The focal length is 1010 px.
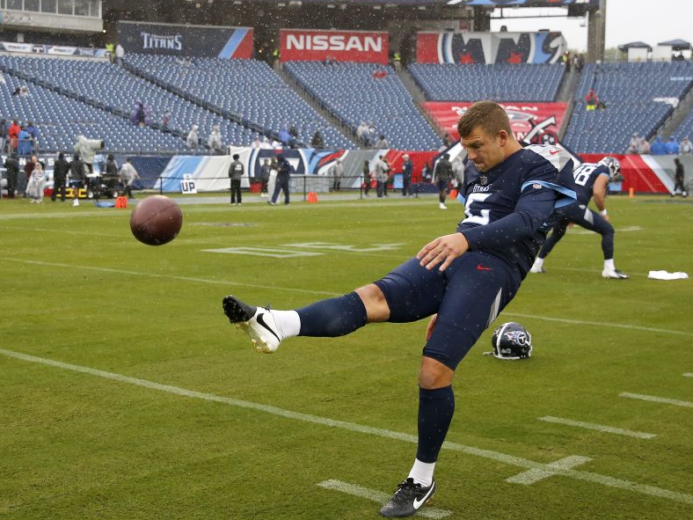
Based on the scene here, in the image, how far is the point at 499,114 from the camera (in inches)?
181

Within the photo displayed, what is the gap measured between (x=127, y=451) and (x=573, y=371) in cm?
333

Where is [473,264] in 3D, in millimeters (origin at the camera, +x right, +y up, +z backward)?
(564, -20, -4460)

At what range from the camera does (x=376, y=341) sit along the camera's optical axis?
8189mm

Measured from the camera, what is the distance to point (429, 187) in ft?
131

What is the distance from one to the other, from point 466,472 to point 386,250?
11.0m

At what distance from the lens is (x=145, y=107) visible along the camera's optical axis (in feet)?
143

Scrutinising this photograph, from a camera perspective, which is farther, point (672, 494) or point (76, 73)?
point (76, 73)

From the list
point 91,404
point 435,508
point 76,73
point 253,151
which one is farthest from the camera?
point 76,73

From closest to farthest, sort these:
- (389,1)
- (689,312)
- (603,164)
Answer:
1. (689,312)
2. (603,164)
3. (389,1)

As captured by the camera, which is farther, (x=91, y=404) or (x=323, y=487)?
(x=91, y=404)

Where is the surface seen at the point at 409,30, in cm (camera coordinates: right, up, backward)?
(354, 1292, -5666)

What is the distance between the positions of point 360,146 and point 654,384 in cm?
3941

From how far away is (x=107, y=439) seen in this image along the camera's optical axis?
5267 millimetres

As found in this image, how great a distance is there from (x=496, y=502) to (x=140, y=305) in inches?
243

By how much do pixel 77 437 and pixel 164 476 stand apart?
85cm

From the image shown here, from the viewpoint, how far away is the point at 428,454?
4260mm

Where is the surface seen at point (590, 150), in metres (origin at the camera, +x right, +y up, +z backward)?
(11.11, 5.00, -45.48)

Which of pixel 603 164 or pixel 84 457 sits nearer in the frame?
pixel 84 457

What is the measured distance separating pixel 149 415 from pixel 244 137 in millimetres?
38429

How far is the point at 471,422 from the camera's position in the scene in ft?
18.6

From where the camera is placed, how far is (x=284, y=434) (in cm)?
537

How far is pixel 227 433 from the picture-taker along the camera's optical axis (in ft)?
17.7
